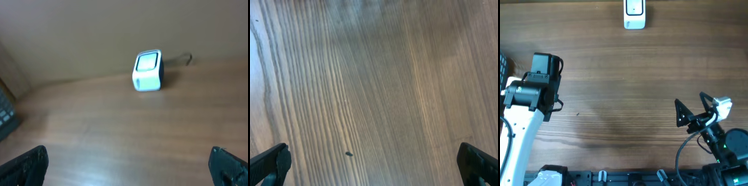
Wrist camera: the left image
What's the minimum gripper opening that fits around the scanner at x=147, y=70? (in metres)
0.10m
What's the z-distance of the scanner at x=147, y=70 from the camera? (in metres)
0.53m
